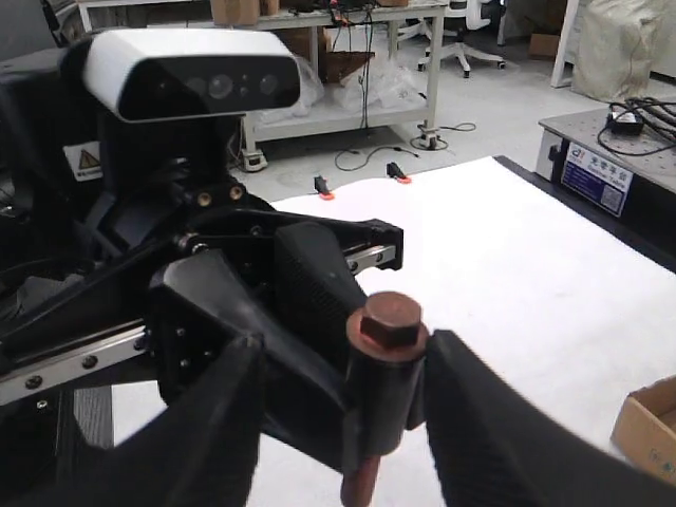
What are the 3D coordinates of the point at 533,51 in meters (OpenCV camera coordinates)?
(1.646, -1.536, 4.462)

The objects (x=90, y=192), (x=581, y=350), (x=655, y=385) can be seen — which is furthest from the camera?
(x=581, y=350)

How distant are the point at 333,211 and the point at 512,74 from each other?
147.89 inches

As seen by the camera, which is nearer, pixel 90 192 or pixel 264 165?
pixel 90 192

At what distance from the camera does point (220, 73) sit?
150 mm

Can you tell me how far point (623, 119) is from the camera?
81.9 centimetres

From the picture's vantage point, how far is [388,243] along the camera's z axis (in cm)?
19.1

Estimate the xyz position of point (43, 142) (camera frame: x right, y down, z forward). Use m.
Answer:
(-0.102, -0.030, 0.178)

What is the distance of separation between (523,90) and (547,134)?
311.3 centimetres

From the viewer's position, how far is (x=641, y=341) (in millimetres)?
508

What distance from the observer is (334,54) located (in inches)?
121.72

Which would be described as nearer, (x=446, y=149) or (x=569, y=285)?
(x=569, y=285)

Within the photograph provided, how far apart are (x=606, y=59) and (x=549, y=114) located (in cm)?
56.0

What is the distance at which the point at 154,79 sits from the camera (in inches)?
5.54

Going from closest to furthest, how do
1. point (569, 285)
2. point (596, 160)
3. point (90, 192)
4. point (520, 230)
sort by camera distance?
point (90, 192) → point (569, 285) → point (520, 230) → point (596, 160)

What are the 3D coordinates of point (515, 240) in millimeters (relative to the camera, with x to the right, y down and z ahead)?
(224, 13, 667)

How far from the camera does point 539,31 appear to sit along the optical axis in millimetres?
4593

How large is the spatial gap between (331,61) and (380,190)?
2.489 m

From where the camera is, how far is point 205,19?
2.850 metres

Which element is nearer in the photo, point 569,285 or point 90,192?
point 90,192

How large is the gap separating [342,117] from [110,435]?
247.8cm

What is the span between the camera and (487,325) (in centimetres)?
53.3

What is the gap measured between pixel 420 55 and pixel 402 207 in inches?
149.37
